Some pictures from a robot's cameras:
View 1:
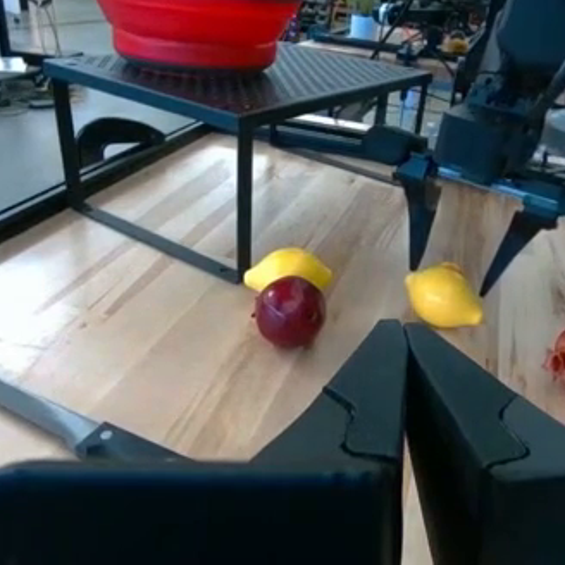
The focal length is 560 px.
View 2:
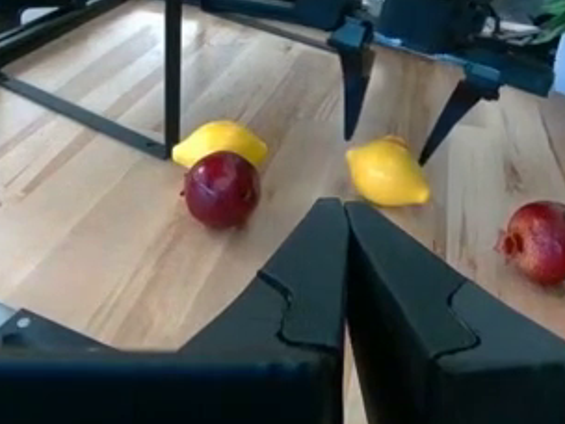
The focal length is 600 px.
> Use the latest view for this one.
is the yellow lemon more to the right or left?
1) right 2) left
1) right
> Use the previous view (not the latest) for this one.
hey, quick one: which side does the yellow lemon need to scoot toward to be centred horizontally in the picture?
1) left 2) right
1) left
